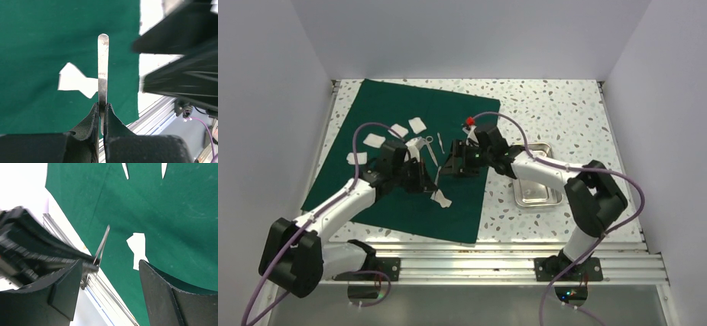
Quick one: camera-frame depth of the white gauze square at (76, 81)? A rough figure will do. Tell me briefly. Maybe 21 cm.
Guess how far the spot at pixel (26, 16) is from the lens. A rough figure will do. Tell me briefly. Close to 16 cm.
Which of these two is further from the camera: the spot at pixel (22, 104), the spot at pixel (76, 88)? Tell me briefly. the spot at pixel (76, 88)
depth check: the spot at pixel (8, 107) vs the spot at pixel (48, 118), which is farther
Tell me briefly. I think the spot at pixel (48, 118).
